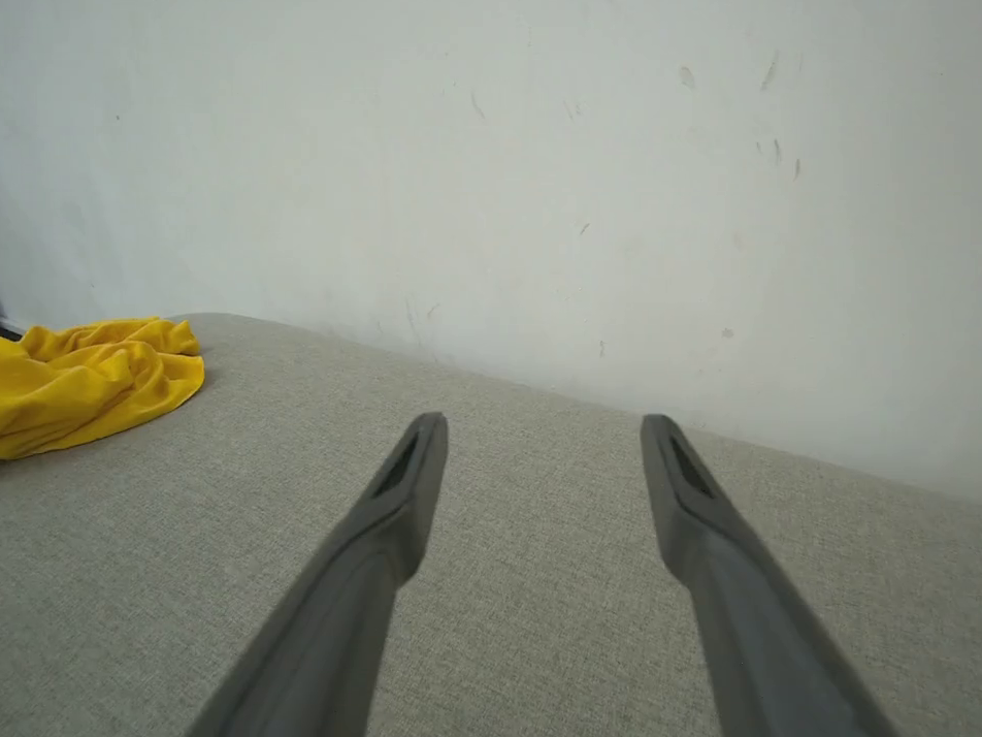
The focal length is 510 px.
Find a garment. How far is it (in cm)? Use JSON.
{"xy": [32, 390], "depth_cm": 33.3}
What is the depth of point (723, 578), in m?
0.071
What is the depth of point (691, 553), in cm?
8.1
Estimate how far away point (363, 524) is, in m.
0.081
